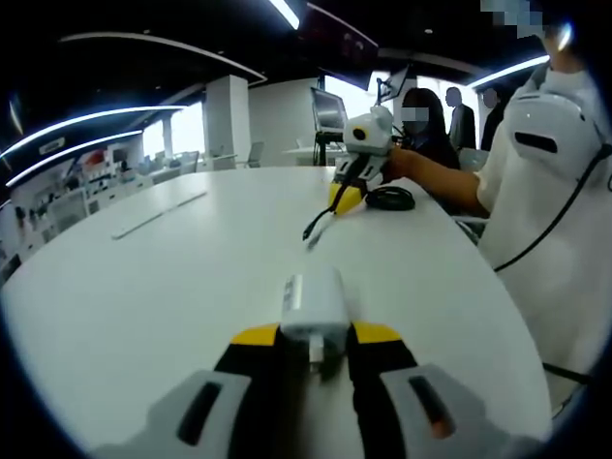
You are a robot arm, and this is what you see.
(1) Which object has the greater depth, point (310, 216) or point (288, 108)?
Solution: Point (288, 108) is the farther one.
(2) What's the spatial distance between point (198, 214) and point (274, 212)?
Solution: That's roughly 6.0 inches.
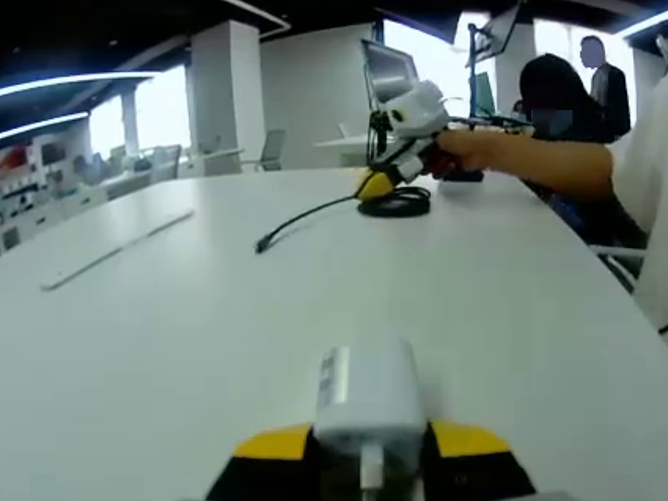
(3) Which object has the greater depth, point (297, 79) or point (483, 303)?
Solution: Point (297, 79) is the farther one.
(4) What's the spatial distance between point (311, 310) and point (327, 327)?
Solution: That's roughly 0.9 inches.
